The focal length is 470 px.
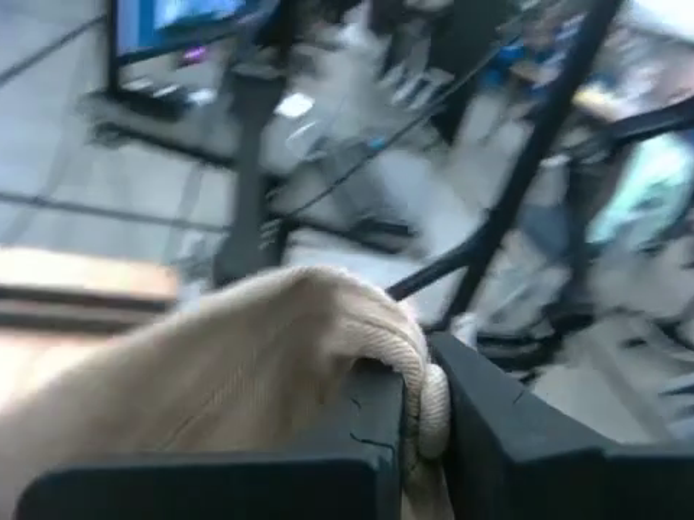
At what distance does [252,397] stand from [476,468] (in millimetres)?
72

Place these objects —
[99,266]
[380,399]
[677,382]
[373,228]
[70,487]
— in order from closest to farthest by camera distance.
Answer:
[70,487] → [380,399] → [99,266] → [373,228] → [677,382]

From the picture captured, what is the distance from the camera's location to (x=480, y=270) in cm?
72.6

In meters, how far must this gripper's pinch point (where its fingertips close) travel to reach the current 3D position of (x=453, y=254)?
0.628

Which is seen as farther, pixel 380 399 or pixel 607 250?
pixel 607 250

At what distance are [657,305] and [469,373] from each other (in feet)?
11.838

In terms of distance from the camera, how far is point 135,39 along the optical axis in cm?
89.4

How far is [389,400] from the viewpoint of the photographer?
7.1 centimetres

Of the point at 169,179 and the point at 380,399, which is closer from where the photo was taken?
the point at 380,399

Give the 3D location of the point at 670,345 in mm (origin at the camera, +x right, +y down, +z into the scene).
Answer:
(1894, 504, 2644)

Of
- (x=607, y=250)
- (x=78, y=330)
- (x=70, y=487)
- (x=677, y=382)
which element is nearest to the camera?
(x=70, y=487)

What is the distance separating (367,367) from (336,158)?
1164mm

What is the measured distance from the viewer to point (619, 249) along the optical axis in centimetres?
235.7

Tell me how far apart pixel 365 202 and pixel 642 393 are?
6.853 ft

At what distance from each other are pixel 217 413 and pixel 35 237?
237.0 cm

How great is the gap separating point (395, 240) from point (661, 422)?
1.974 meters

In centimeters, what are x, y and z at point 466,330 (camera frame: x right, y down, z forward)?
(20.0, 11.7, 77.5)

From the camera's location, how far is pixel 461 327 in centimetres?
77.3

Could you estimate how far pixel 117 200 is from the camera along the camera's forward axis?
98.32 inches

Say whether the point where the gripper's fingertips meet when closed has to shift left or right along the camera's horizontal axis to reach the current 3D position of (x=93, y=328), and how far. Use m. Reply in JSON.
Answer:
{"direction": "left", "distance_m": 0.367}

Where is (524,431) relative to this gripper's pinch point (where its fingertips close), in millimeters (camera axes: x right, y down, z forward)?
(9, 2, -49)

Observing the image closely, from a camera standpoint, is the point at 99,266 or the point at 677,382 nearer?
the point at 99,266

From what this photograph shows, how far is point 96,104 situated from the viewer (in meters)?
0.983

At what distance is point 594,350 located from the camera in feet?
8.243

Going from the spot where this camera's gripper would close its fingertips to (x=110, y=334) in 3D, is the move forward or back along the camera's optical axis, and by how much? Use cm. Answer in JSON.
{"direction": "forward", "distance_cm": 55.9}

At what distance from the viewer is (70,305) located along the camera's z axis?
0.682m

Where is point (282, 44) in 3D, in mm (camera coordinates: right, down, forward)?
(-84, -284, 619)
